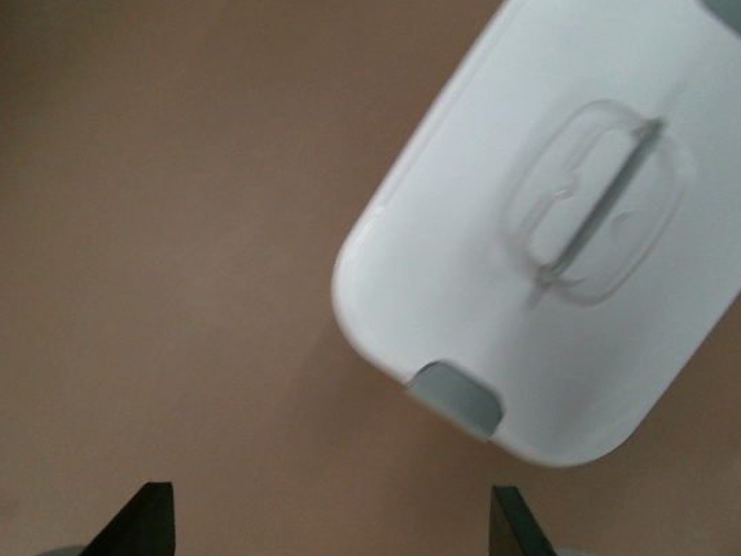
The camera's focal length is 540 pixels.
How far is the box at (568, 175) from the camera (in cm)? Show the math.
Physical span ≈ 24.2 cm
Edges: (443, 88), (738, 293)
Apparent span = √((738 - 443)² + (293 - 88)²) = 359 px
Depth = focal length × physical span / apparent span = 540 × 24.2 / 359 = 36.4 cm
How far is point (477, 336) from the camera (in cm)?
35.7
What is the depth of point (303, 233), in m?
0.488
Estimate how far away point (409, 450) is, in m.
0.520
